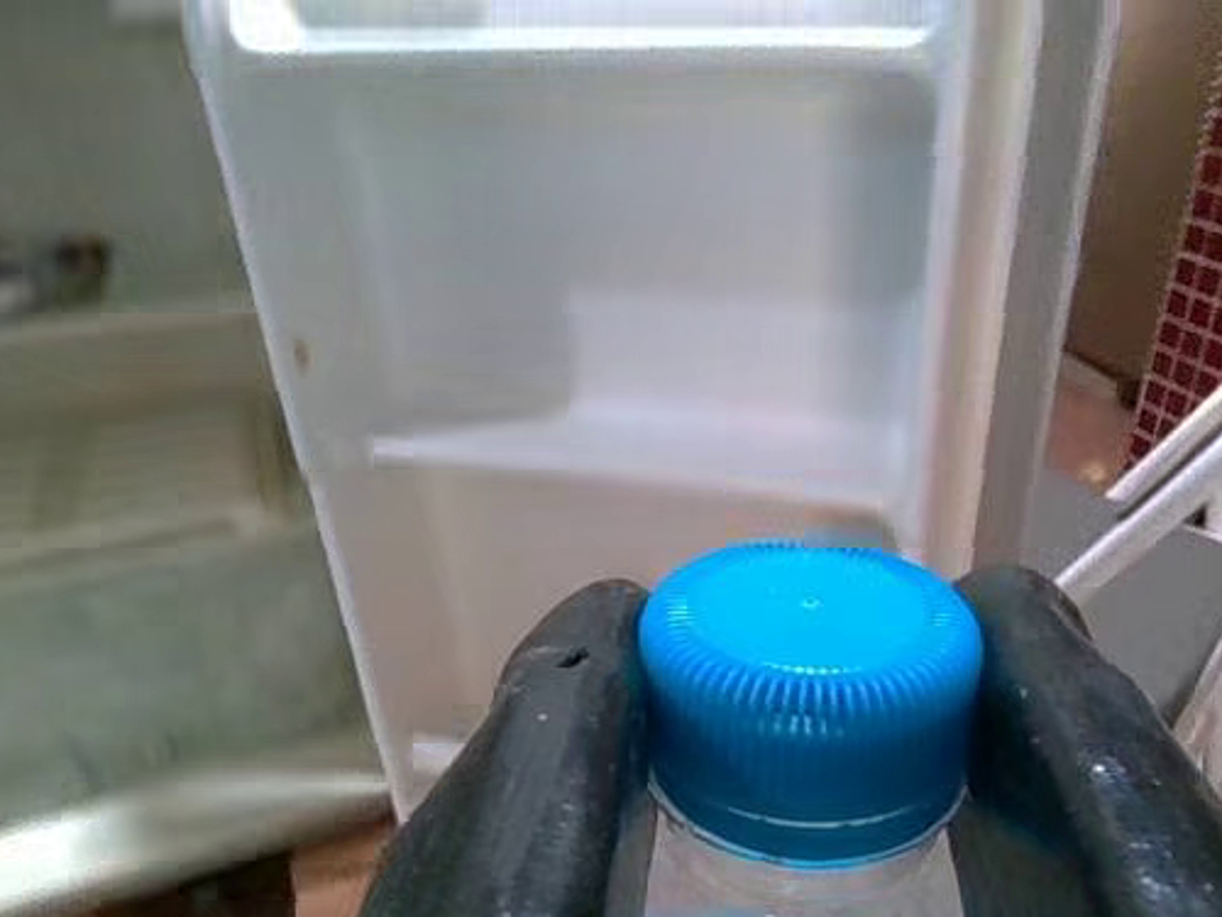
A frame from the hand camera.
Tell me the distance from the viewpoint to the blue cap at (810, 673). Looks like 8 centimetres.
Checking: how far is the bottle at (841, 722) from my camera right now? The camera is 8 centimetres from the bottle at (841, 722).
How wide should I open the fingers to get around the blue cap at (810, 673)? About 3 centimetres, judging by the image.
